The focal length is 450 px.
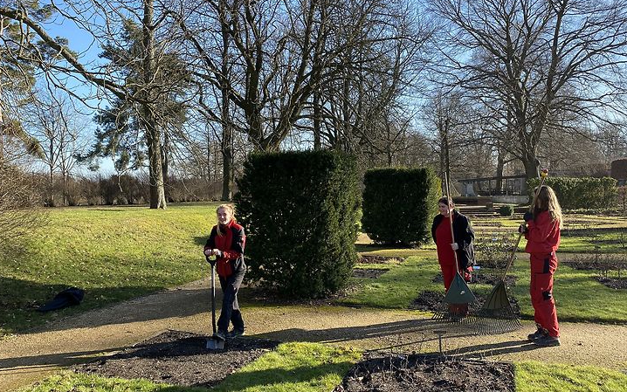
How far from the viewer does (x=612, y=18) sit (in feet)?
87.7

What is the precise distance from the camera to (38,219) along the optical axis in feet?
33.5

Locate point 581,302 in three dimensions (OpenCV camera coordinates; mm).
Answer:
(4299, 1711, 7158)

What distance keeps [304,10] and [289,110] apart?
2.63 metres

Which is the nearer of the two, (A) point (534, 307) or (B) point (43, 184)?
(A) point (534, 307)

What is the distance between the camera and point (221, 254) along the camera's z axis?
17.7 ft

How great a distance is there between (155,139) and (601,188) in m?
29.7

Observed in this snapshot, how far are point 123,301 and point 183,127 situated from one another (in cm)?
326

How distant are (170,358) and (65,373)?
39.4 inches

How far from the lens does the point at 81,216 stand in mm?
13379

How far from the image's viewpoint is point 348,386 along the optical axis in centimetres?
420

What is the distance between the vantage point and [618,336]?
18.3ft

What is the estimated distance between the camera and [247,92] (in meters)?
13.0

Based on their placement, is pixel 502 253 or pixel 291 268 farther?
pixel 502 253

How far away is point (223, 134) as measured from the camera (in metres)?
10.9

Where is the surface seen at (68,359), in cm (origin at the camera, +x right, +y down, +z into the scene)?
(-271, 181, 509)

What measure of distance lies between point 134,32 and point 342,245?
4.82m

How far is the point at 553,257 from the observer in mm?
5305

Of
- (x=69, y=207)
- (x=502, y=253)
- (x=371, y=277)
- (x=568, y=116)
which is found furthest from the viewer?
(x=568, y=116)

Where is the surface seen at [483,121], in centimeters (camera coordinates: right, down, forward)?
(1185, -518, 3112)

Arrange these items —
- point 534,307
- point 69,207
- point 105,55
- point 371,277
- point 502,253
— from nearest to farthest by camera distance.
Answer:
1. point 534,307
2. point 105,55
3. point 371,277
4. point 502,253
5. point 69,207

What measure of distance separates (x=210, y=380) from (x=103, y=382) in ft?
3.25

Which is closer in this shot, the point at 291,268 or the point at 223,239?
the point at 223,239
